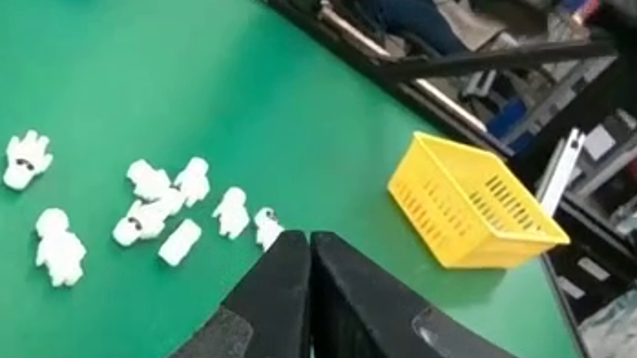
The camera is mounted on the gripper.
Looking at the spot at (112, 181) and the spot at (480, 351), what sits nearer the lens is the spot at (480, 351).
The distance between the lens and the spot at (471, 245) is 489 mm.
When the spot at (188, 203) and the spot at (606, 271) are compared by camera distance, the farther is the spot at (606, 271).
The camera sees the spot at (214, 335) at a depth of 67 mm.
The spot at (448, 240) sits 501 mm from the camera.
